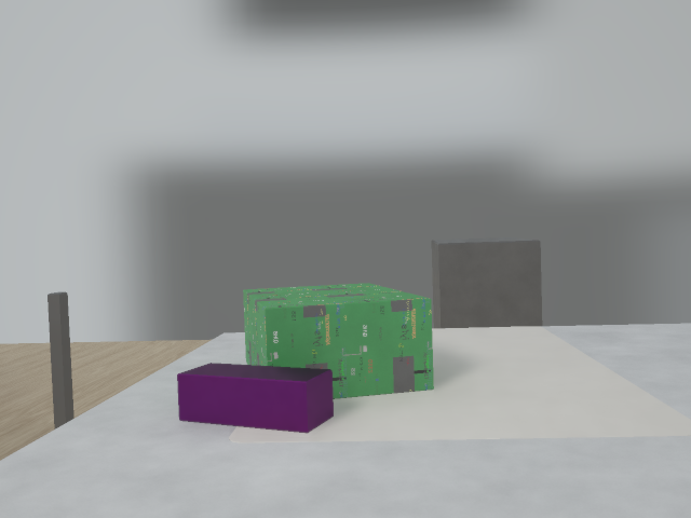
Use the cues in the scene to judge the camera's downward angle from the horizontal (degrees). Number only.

2

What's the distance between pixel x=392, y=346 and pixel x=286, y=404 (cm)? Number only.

12.5

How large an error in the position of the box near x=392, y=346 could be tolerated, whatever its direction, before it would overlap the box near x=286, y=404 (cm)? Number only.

1.6

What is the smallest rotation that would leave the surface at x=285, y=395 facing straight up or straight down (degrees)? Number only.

90

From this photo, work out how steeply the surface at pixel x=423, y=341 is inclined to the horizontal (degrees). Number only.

90

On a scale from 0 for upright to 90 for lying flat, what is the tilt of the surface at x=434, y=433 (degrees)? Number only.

90

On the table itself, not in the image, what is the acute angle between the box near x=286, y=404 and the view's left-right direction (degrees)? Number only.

23

